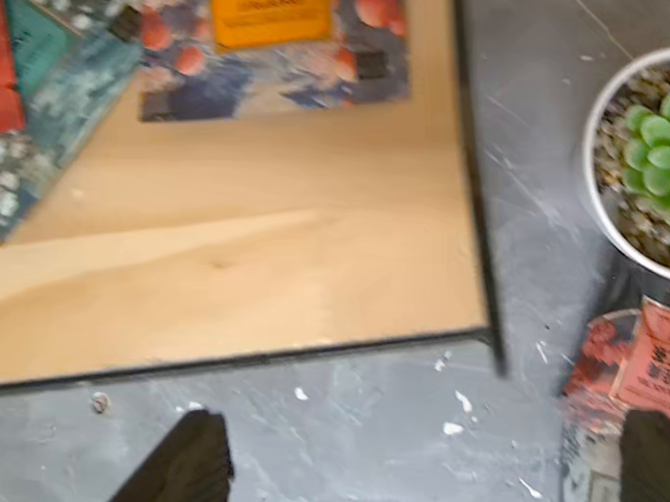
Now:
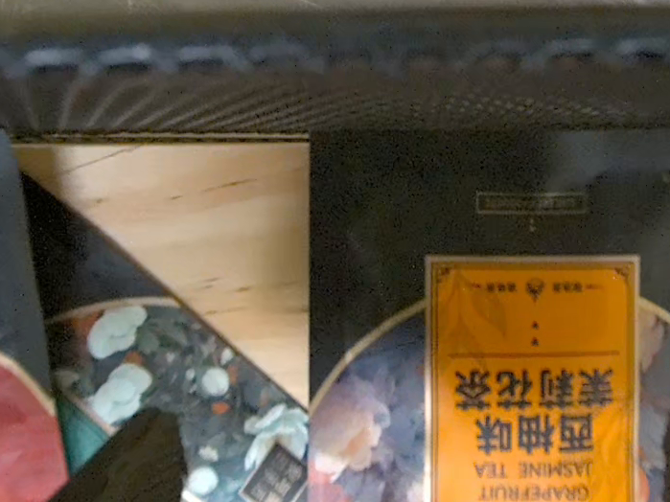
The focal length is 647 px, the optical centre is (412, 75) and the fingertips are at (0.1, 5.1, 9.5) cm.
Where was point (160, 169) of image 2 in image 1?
out of view
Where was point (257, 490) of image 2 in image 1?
[114, 28]
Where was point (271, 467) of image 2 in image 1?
[123, 17]
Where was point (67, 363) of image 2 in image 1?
out of view
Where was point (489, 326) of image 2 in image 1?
out of view
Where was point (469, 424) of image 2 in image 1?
out of view
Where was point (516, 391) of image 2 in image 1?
out of view
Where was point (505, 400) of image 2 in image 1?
out of view
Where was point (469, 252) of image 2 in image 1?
out of view
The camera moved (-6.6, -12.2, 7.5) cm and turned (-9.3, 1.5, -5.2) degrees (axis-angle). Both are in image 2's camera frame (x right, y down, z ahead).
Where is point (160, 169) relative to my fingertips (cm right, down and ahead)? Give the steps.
In image 1: out of view, so can't triangulate
Depth by eye ≈ 11.9 cm
Right of the camera = (x - centre x) · depth / focal length = (160 - 412) · 11.9 / 647 = -4.6 cm
Down from the camera = (y - centre y) · depth / focal length = (169 - 75) · 11.9 / 647 = 1.7 cm
Offset = (right, down, depth) - fingertips = (-4.6, 1.7, 11.9) - (0.1, 5.1, 9.5) = (-4.7, -3.4, 2.4) cm
Would the fingertips close on that exact spot? no
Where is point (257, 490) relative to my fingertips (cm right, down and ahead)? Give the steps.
In image 1: (114, 28)
Lens distortion: small
Without the rotation = (114, 28) rotated by (9.3, -1.5, 5.2) degrees = (95, -110)
Disparity in y = -110 - 490 = -600 px
Pixels from centre = -110 - 75 = -185 px
Depth = (focal length · move down - pixels from centre · move ahead) / disparity = (647 · (-12.2) - (-185) · 7.5) / (-600) = (-7893.4 - (-1387.5)) / (-600) = -6505.9 / (-600) = 10.8 cm
Right of the camera ≈ -2.6 cm
Down from the camera ≈ 6.5 cm
Offset = (right, down, depth) - fingertips = (-2.6, 6.5, 10.8) - (0.1, 5.1, 9.5) = (-2.7, 1.4, 1.3) cm
Would the fingertips close on that exact spot? no
